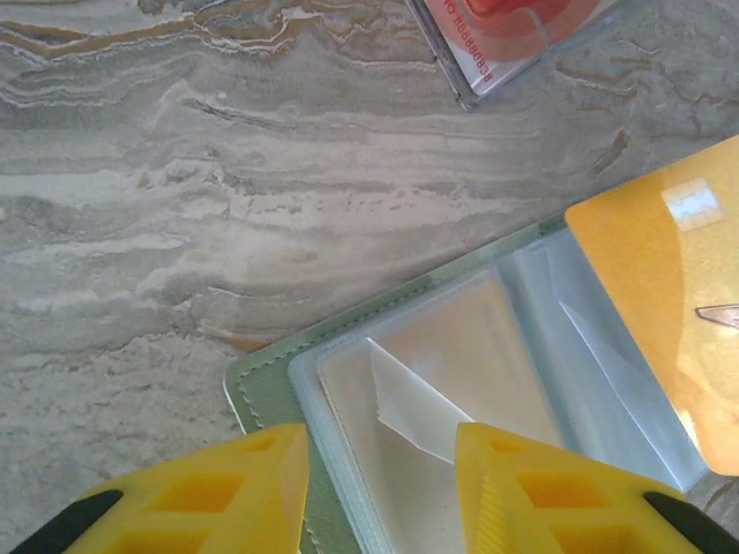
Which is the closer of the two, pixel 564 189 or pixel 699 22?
pixel 564 189

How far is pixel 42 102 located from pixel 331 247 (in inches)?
2.76

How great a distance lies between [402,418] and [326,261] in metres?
0.046

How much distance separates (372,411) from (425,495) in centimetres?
2.9

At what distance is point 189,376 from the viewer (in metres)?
0.101

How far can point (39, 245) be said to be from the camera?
0.303 ft

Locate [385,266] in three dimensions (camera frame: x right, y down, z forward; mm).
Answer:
(3, -3, 122)

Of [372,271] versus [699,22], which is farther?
[699,22]

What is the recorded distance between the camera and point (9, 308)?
89 millimetres

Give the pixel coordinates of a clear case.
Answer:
(520, 35)

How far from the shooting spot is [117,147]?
0.327 ft

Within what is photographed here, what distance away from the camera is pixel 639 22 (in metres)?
0.174

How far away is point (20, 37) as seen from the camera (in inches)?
3.73

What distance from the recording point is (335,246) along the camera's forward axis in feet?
0.384

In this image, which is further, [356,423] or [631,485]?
[356,423]

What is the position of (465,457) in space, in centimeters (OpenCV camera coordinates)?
(1.6, 3.3, 8.2)

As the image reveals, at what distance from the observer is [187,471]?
70 millimetres

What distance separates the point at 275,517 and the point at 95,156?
83 mm
